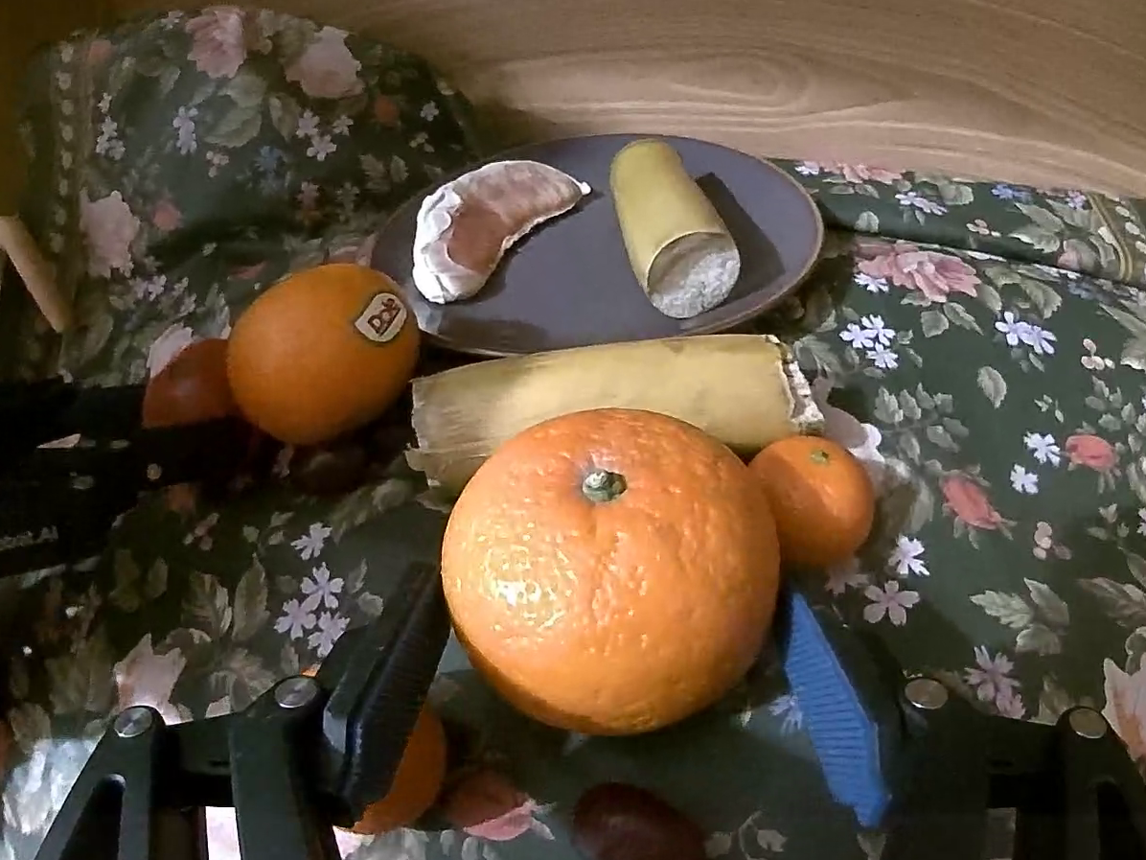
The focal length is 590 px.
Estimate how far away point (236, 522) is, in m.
0.16
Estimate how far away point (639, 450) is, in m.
0.10
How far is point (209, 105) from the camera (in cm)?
23.1
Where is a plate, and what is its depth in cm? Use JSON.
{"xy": [566, 290], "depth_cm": 22.7}
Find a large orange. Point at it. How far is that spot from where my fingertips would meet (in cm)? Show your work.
Where the fingertips would meet: pixel (612, 593), depth: about 12.9 cm
Large orange: pixel (609, 554), depth: about 9.0 cm
Ahead = object depth - fingertip depth = 9.0 - 12.9 = -3.9 cm
Right of the fingertips: about -0.1 cm
Down from the fingertips: about -1.7 cm
Total distance = sqrt(ahead^2 + right^2 + down^2) = sqrt((-3.9)^2 + (-0.1)^2 + (-1.7)^2) = 4.3 cm
